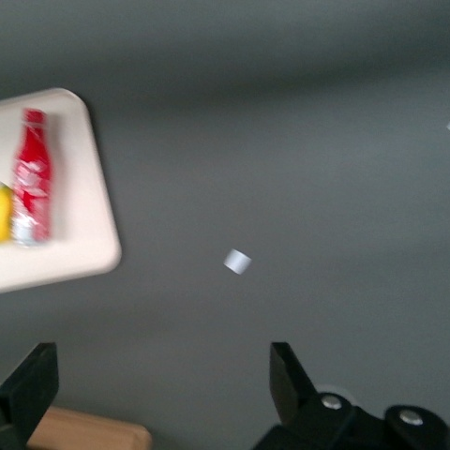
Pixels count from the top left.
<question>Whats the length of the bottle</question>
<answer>about 19.3 centimetres</answer>
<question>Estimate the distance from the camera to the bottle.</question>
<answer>about 50.1 centimetres</answer>
